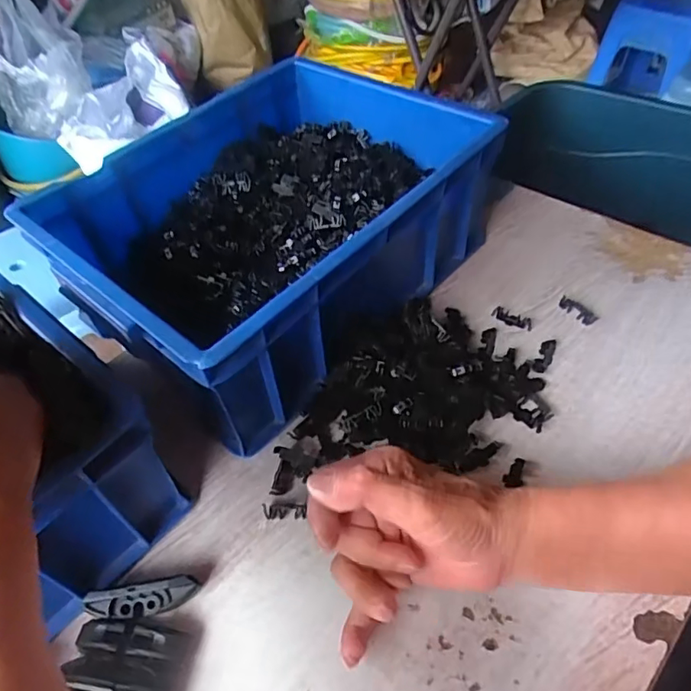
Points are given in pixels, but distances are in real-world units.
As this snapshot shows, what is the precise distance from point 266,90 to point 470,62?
1.76m

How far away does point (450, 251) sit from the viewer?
1.693ft

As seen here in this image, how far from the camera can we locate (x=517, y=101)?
2.780 ft

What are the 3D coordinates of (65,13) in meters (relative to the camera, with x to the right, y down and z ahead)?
(-1.191, -1.408, 2.320)

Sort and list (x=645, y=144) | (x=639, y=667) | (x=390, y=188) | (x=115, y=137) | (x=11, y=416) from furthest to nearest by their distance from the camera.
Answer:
(x=115, y=137) > (x=645, y=144) > (x=390, y=188) > (x=639, y=667) > (x=11, y=416)

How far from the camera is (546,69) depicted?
77.48 inches

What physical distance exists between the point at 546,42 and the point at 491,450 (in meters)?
2.08

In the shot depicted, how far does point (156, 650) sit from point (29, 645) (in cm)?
14.7

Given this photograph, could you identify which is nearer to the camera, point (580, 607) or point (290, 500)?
point (580, 607)

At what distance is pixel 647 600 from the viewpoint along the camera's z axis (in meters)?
0.33

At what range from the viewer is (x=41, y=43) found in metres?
1.23

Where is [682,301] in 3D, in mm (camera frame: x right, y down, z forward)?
(294, -38, 483)

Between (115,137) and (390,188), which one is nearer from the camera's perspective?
(390,188)

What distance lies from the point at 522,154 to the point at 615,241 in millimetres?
406

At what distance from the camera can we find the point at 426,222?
1.434ft

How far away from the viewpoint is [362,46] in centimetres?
200.4

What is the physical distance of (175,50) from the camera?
7.353 feet

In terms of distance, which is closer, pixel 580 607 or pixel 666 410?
pixel 580 607

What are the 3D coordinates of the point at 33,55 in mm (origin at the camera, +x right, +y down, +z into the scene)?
(-713, -661, 1242)

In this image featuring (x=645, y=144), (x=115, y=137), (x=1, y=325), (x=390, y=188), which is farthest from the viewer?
(x=115, y=137)

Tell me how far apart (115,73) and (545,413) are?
1.63 metres

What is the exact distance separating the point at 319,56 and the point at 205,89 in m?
0.65

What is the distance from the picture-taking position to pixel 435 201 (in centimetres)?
42.3
